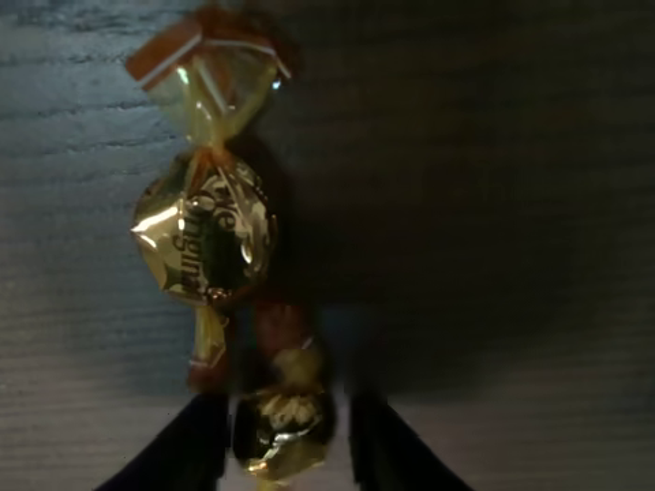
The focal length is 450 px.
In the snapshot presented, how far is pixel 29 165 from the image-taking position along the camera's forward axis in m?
0.074

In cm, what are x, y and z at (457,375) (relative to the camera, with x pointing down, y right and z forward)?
(3.0, 2.9, 10.3)

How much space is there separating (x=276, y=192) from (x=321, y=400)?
42 mm

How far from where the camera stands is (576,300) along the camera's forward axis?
95 mm

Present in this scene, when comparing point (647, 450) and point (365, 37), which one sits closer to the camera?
point (365, 37)

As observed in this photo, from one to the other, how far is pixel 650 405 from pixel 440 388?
52 mm

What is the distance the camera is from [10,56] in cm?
6.6

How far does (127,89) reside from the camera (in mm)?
69

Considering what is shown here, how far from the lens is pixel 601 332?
99 mm

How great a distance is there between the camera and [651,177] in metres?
0.083

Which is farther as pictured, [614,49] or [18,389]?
[18,389]

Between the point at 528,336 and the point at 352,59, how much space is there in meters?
0.069

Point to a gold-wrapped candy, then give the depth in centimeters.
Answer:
[279, 418], 8.3 centimeters

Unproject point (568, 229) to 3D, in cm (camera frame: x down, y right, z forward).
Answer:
(-0.3, 4.5, 8.7)

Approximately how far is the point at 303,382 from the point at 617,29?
7.9cm

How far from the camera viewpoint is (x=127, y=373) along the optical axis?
9.7cm

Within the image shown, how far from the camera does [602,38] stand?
7.1cm

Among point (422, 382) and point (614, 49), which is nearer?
point (614, 49)
